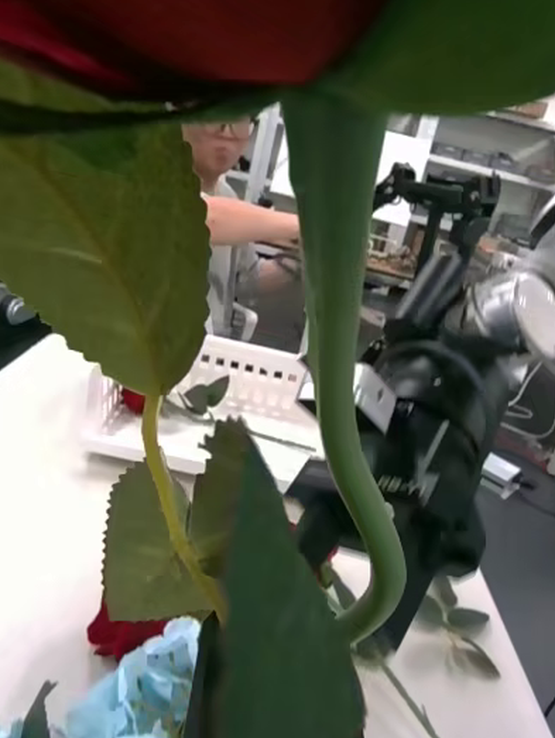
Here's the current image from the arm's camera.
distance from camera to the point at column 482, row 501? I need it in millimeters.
2367
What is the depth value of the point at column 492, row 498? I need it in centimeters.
241.1
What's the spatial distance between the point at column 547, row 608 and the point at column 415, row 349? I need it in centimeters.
181.7
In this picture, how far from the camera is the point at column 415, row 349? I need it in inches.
16.1
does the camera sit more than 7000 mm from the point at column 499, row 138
no
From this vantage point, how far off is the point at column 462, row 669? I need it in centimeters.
54.7
